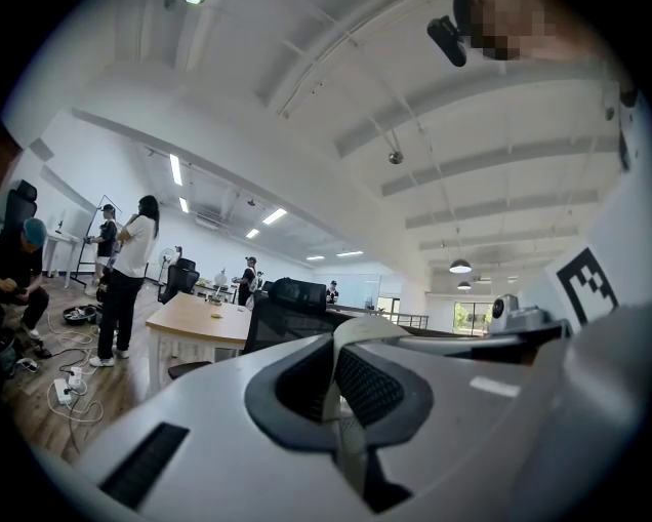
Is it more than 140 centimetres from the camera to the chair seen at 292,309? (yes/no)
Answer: No
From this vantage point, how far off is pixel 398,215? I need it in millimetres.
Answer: About 4173 millimetres.
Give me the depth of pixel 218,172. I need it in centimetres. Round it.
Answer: Close to 146 centimetres.
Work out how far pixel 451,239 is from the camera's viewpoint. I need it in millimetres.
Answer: I'd say 4338 millimetres.
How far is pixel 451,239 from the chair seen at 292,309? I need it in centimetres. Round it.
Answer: Around 571 centimetres, point to point.
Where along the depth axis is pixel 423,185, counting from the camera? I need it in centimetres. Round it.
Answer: Around 294 centimetres.
